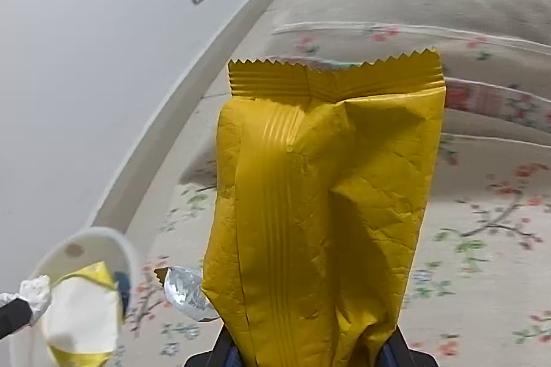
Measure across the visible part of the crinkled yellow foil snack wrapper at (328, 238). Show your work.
Physical span ≈ 4.9 cm
Endpoints: (213, 218), (414, 253)
Span in pixels = sqrt((414 - 213)^2 + (253 - 218)^2) = 204 px
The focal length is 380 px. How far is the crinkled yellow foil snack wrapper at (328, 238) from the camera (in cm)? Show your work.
Distance from the camera = focal length * physical span / span in pixels = 380 * 4.9 / 204 = 9.1 cm
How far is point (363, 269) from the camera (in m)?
0.088
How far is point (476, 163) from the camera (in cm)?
20.7
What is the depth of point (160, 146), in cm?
88.5
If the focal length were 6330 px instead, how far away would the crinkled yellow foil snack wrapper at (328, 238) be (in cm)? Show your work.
Distance from the camera = focal length * physical span / span in pixels = 6330 * 4.9 / 204 = 152.0 cm
